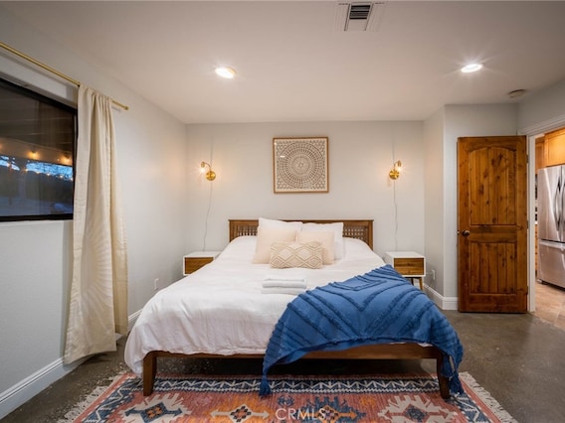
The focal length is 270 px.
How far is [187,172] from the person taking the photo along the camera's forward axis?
13.3 feet

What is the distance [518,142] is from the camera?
297 cm

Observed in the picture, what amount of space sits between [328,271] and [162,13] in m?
2.31

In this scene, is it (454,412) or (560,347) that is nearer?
(454,412)

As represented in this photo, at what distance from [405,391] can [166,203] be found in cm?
320

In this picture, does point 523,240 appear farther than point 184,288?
Yes

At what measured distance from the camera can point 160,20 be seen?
1778 millimetres

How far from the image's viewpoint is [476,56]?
2.11 metres

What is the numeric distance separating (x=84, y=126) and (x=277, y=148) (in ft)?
7.51

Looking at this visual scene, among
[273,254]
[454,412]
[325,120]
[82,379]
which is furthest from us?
[325,120]

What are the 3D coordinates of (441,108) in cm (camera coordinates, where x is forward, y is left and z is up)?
(322, -198, 128)

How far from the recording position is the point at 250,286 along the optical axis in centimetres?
207

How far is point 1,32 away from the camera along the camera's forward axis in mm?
1735

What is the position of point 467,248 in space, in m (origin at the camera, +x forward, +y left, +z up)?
(3.07, -2.21, -0.45)

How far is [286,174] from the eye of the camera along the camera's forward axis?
3.91m

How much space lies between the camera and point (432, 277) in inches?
138

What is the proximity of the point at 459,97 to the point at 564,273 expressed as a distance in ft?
9.92

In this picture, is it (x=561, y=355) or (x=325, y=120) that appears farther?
(x=325, y=120)

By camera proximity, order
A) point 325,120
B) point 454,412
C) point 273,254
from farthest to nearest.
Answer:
point 325,120 → point 273,254 → point 454,412

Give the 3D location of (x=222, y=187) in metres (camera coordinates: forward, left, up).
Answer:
(4.02, 0.89, 0.36)

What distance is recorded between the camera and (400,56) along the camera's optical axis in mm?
2120

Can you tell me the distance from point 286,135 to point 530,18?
2749mm

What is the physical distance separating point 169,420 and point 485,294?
341 cm
